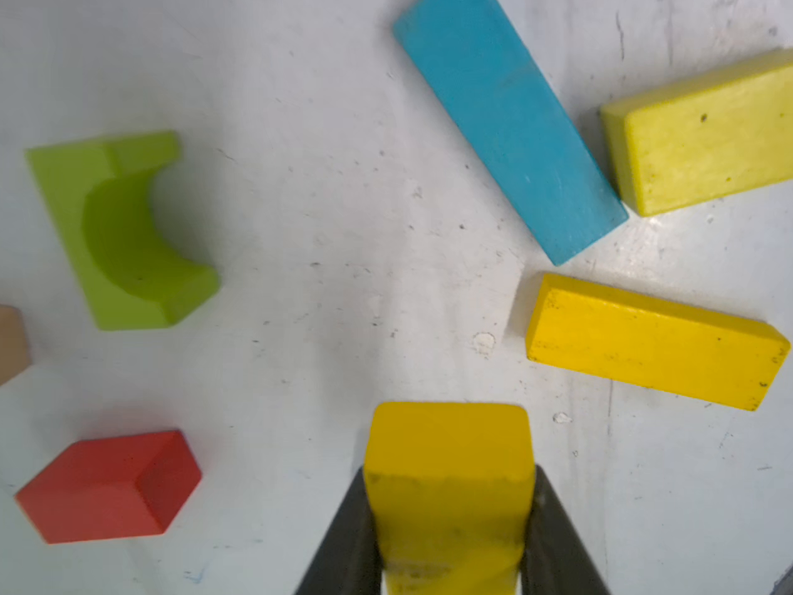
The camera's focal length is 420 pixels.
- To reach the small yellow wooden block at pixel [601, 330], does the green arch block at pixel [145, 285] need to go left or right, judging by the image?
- right
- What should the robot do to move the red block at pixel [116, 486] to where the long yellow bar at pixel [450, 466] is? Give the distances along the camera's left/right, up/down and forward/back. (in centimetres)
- right: 13.4 centimetres, up: 5.7 centimetres and back: 10.0 centimetres
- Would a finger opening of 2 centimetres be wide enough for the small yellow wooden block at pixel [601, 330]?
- no
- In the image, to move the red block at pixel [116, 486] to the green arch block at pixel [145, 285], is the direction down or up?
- up
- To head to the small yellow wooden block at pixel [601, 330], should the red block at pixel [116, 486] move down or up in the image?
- up
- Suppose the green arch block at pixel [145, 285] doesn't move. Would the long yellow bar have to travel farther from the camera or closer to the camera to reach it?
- farther
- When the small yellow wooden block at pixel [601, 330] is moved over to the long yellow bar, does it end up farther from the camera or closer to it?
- closer
